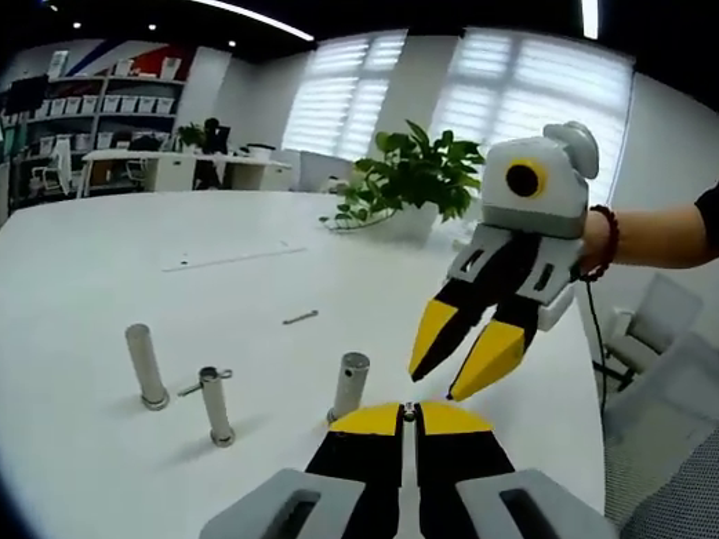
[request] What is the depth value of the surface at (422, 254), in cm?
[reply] 76.2 cm
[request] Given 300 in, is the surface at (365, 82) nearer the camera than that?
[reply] yes
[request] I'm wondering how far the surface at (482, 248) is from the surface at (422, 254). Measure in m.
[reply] 0.579 m
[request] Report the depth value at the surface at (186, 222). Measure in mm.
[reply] 573 mm
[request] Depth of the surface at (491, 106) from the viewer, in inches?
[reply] 86.5 in
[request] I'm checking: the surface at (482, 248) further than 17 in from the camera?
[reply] no
